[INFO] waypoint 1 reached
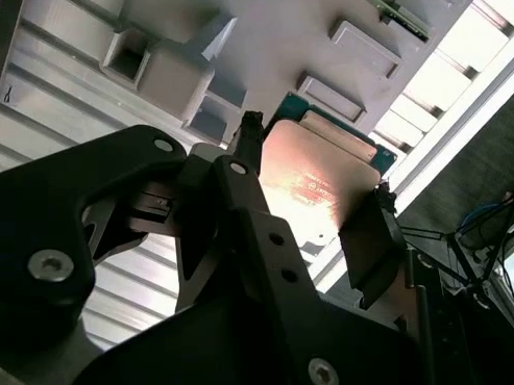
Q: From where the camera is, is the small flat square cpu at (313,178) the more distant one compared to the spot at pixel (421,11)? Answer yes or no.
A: no
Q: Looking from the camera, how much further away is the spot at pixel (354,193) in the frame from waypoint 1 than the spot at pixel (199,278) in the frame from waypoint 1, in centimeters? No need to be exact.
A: around 6 centimeters
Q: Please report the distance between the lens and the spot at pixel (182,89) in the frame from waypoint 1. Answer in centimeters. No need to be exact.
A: around 20 centimeters
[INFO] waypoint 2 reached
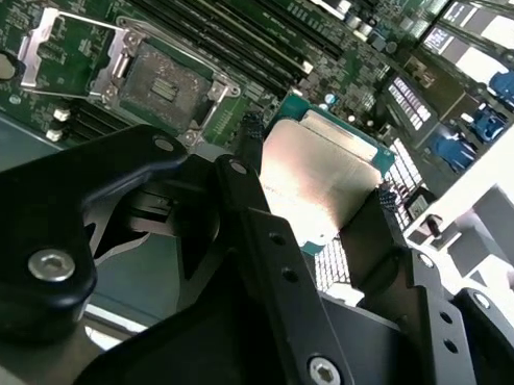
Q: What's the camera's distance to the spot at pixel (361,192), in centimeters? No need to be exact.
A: around 14 centimeters
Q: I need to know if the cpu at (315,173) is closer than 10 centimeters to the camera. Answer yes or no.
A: no
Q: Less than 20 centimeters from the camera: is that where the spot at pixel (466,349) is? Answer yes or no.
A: yes
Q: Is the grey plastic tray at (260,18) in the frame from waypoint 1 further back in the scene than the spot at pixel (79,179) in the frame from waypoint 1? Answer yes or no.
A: yes
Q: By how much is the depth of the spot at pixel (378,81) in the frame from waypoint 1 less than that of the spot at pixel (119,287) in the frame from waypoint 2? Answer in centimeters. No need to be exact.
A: 13 centimeters
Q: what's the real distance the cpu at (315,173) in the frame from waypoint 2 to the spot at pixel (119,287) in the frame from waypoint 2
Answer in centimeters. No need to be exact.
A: around 37 centimeters
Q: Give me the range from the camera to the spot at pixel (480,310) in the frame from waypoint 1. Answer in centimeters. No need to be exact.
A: around 10 centimeters
